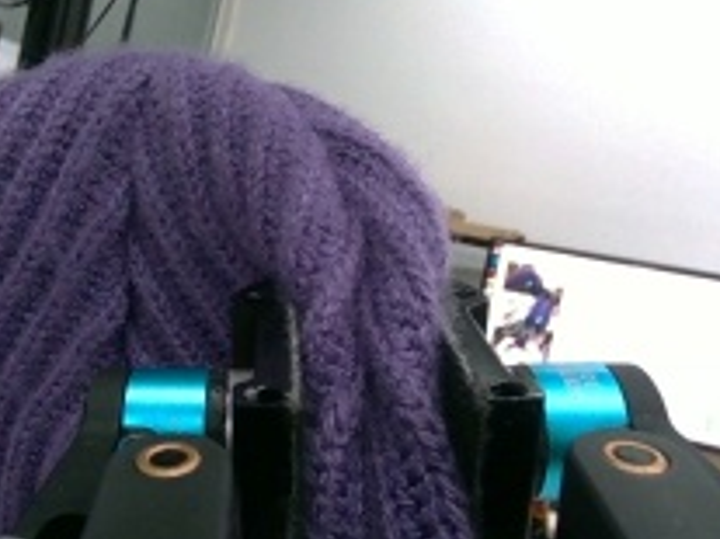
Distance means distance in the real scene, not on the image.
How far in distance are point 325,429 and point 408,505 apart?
12mm

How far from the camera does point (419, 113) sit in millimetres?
3312

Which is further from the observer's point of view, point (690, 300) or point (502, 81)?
point (502, 81)

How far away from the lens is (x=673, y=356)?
1.652 m

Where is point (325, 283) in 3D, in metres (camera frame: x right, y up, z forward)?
(-0.005, -0.002, 0.093)

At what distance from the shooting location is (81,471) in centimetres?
7.1

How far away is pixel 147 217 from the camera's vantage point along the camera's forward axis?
0.346ft

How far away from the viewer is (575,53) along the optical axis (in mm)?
3086

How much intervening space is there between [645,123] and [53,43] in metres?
2.334

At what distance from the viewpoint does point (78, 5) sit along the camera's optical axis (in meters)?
1.305

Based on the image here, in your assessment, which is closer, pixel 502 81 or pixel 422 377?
pixel 422 377

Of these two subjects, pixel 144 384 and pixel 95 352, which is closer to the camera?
pixel 144 384

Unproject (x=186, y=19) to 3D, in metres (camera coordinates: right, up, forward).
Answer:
(-0.816, 1.164, 3.508)

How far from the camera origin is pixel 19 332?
0.102 metres

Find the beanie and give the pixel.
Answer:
[60, 332]

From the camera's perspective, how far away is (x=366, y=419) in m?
0.088

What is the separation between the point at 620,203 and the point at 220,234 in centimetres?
308.9
